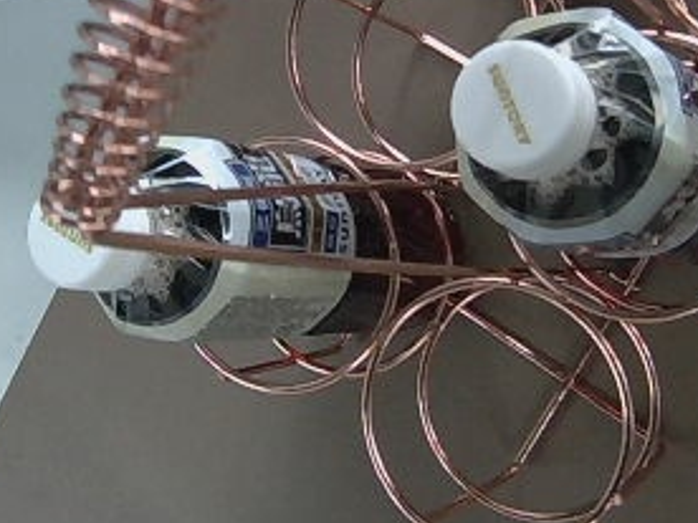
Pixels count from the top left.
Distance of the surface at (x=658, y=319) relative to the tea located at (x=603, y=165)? Roughly 0.168 m
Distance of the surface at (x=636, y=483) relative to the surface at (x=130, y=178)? Roughly 0.286 m
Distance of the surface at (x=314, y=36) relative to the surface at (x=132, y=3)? Roughly 0.280 m
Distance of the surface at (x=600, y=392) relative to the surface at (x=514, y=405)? Roughly 0.035 m
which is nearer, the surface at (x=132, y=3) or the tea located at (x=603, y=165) The surface at (x=132, y=3)
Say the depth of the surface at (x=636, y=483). Roughly 0.460 m
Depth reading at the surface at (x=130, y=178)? Roughly 0.243 m
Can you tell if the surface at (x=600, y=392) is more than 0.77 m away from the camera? Nope
